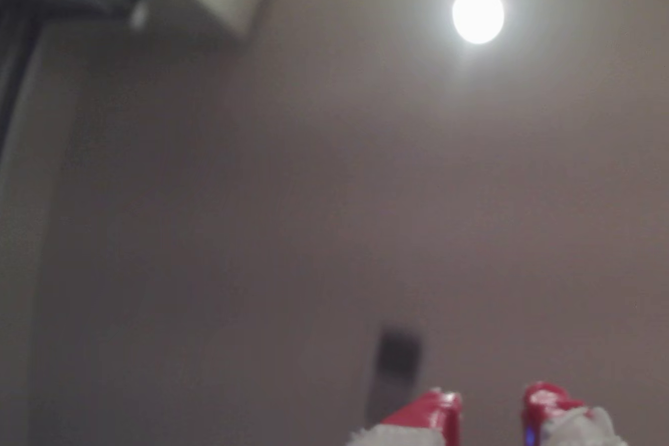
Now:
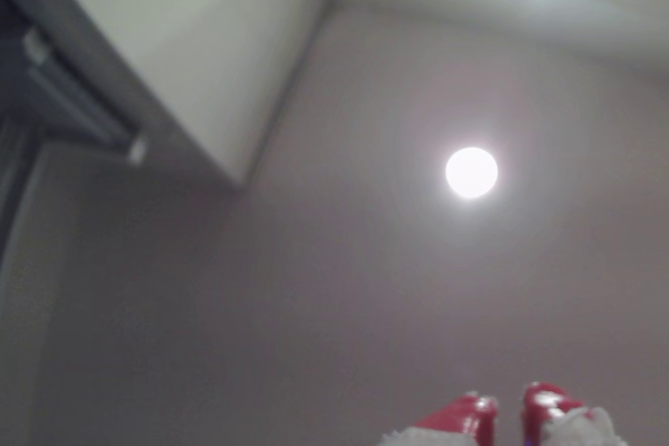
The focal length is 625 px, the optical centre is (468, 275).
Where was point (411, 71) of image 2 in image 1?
out of view
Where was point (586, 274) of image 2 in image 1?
[594, 120]
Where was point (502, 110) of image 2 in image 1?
out of view
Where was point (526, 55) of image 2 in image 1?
out of view
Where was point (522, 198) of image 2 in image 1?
[529, 44]
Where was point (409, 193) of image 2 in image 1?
[414, 38]
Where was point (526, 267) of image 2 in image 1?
[533, 111]
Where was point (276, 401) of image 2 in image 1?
[277, 249]
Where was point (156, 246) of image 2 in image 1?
[157, 105]
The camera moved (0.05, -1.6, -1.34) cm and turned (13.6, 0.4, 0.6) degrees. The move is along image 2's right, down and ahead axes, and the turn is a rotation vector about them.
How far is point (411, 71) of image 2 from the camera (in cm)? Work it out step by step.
Same point in image 1: out of view, so can't triangulate
Depth by eye ≈ 100.5 cm
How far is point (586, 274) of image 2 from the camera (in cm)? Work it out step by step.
Same point in image 1: (594, 120)
Lens distortion: too large to triangulate
Depth by eye ≈ 94.5 cm
